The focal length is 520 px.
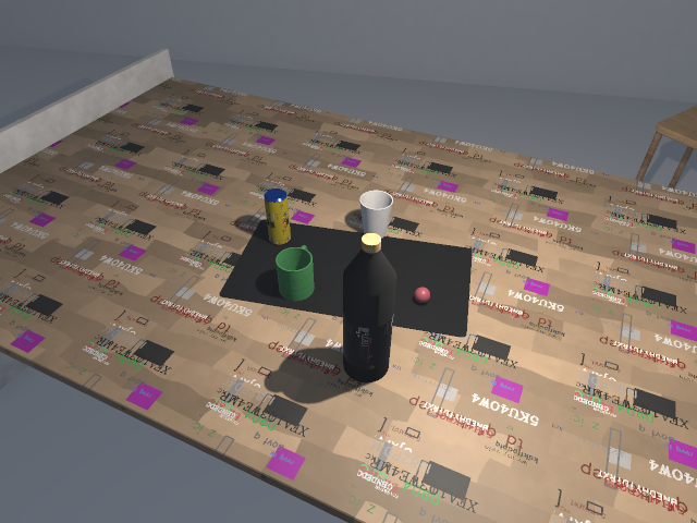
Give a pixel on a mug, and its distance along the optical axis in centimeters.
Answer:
(295, 280), 109.0 centimeters

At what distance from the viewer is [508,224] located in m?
1.333

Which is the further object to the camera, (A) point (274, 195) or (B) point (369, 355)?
(A) point (274, 195)

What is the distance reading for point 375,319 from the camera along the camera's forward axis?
0.860 metres

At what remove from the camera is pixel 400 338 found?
1.056m

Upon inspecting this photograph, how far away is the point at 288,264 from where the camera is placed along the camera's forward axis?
115.2cm

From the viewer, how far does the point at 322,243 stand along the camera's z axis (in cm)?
127.5

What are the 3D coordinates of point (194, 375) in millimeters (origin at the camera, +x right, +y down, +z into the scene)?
(-291, 215, 987)

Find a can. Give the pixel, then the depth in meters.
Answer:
(277,216), 1.207 meters

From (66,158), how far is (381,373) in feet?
3.922

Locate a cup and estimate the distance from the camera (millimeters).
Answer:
[376, 217], 1231 millimeters

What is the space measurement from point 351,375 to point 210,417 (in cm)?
26.1

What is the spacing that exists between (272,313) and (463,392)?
0.419 meters

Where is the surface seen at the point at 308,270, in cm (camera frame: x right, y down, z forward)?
(-8.3, 1.9, 109.3)

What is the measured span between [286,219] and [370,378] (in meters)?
0.450

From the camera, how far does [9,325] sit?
3.533 ft

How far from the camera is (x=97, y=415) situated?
5.391 ft

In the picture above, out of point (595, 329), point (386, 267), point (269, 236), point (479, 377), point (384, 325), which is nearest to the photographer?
point (386, 267)

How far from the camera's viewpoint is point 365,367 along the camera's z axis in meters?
0.945

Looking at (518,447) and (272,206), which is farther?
(272,206)

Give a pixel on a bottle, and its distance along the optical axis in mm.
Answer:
(368, 312), 846 mm
